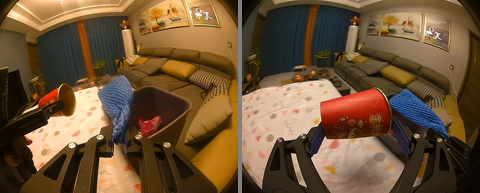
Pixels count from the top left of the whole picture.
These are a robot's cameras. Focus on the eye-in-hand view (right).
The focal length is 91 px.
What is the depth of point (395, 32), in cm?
175.0
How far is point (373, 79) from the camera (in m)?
1.53
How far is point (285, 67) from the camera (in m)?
2.10
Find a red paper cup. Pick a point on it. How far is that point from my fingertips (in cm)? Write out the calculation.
Where the fingertips would meet: at (360, 117), depth ≈ 13.1 cm
Red paper cup: at (356, 116), depth ≈ 9.5 cm
Ahead = object depth − fingertip depth = 9.5 − 13.1 = -3.6 cm
Right of the fingertips ≈ -0.3 cm
Down from the fingertips ≈ -1.2 cm
Distance = √(ahead² + right² + down²) = √((-3.6)² + (-0.3)² + (-1.2)²) = 3.8 cm
